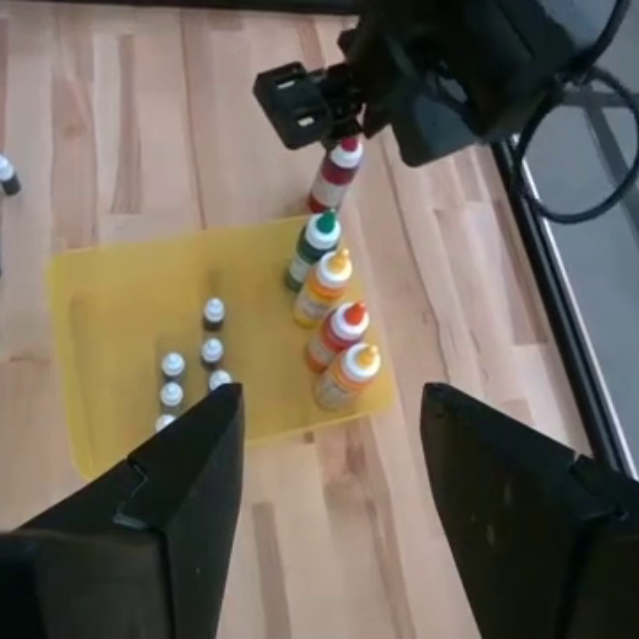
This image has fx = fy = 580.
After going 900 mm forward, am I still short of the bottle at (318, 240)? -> No.
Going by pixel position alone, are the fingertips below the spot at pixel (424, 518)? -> No.
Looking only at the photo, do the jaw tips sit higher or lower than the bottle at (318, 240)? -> Lower.
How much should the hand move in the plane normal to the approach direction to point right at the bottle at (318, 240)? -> Right by 14 mm / down by 55 mm.
